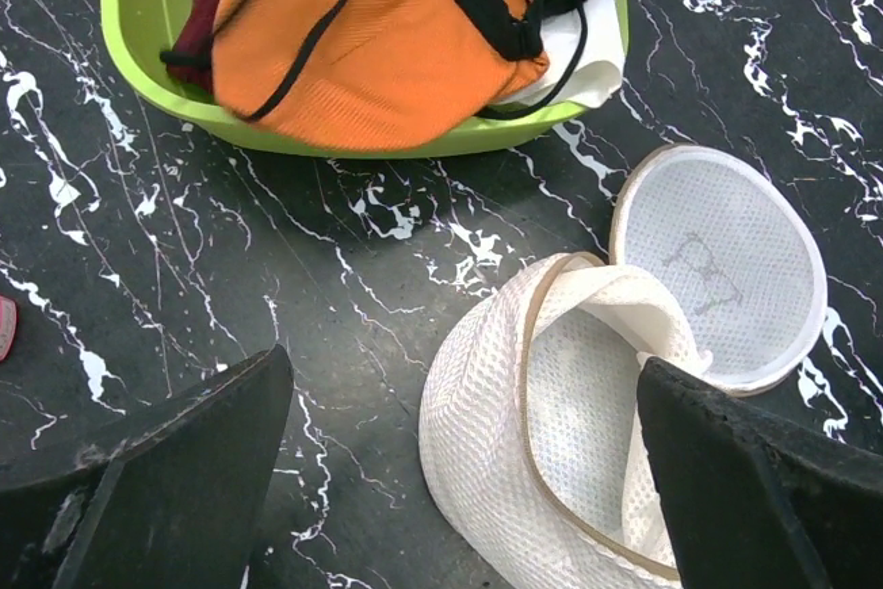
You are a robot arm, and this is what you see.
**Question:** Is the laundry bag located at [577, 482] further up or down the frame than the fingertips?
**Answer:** The laundry bag located at [577, 482] is further down in the frame.

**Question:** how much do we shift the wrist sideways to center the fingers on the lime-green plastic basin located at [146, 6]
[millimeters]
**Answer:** 176 millimeters left or so.

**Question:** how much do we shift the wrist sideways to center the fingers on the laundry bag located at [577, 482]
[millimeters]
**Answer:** 64 millimeters right or so.

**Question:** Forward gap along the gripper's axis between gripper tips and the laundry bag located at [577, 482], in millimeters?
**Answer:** 53 millimeters forward.

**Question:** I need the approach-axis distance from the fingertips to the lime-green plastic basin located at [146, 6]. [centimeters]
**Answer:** 24.2 centimeters more.

